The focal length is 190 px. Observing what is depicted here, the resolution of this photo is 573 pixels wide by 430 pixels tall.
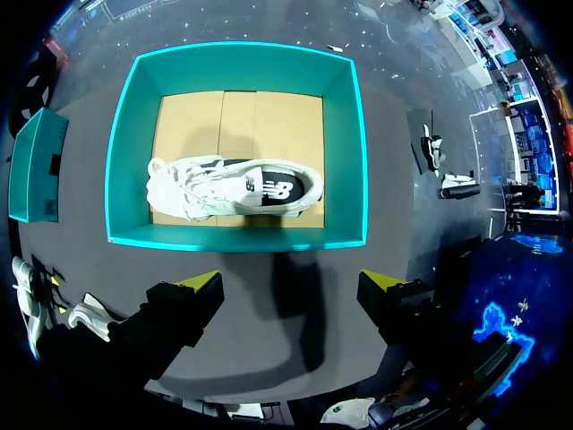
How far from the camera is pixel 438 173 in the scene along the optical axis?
1.467 meters

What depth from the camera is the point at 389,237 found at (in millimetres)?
425

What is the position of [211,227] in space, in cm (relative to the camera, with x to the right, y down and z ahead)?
(-13.9, 3.6, 32.4)

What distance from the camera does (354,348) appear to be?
425 mm

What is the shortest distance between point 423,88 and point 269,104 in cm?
228.5

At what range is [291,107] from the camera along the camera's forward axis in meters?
0.354

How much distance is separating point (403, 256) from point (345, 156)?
34.6 centimetres

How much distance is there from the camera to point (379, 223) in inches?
16.34

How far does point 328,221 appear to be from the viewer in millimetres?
362

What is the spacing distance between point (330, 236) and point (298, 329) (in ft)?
0.872

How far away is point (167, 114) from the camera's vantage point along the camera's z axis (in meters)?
0.298

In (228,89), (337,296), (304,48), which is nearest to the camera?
(304,48)

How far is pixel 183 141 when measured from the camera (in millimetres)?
311

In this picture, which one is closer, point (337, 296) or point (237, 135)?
point (237, 135)

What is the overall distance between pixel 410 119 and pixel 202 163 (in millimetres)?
1867

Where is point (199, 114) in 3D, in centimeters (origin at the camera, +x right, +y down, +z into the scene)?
(-17.6, -18.4, 31.4)

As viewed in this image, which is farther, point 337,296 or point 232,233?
point 337,296

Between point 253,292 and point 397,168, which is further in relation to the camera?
point 397,168

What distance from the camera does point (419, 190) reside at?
4.595 ft

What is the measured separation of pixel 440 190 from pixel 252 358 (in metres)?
2.056

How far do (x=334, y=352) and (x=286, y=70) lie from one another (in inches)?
26.63

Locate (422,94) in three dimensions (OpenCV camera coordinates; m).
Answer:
(1.501, -1.264, 1.449)

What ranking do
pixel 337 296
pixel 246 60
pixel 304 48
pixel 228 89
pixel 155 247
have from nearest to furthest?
pixel 155 247 < pixel 304 48 < pixel 246 60 < pixel 228 89 < pixel 337 296
